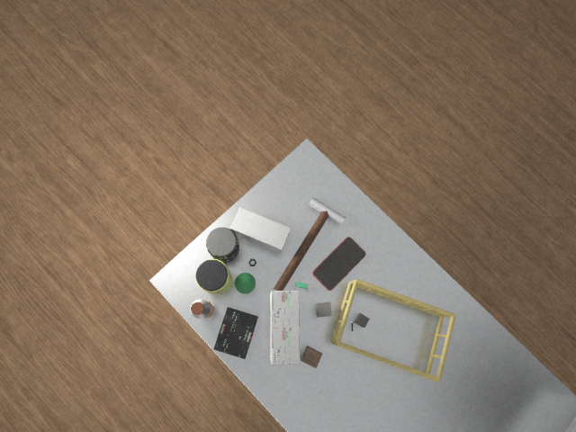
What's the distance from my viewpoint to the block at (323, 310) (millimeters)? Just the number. 1102
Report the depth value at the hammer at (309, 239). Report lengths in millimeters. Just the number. 1156
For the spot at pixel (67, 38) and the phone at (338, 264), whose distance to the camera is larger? spot at pixel (67, 38)
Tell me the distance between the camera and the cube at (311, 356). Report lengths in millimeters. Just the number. 1068
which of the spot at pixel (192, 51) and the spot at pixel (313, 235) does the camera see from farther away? spot at pixel (192, 51)
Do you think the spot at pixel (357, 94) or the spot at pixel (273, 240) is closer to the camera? spot at pixel (273, 240)
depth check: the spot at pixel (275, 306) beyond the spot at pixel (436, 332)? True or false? False.
